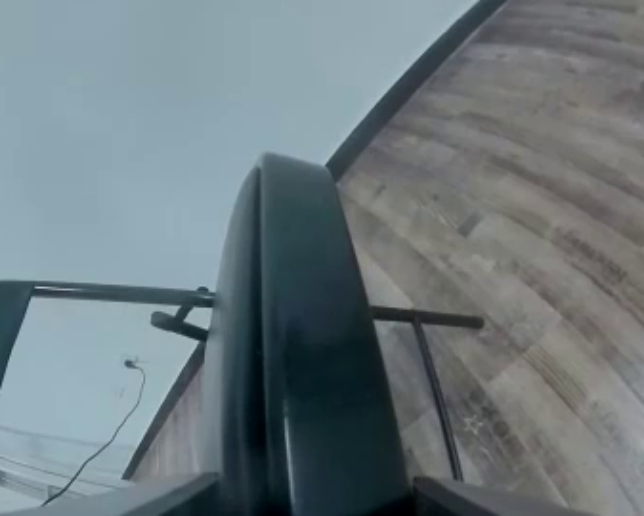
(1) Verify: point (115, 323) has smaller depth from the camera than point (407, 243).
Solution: No
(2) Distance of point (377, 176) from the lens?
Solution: 0.995 metres
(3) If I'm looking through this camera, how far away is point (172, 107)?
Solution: 0.840 metres
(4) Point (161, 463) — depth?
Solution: 1.290 metres
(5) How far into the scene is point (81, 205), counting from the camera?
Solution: 0.842 metres
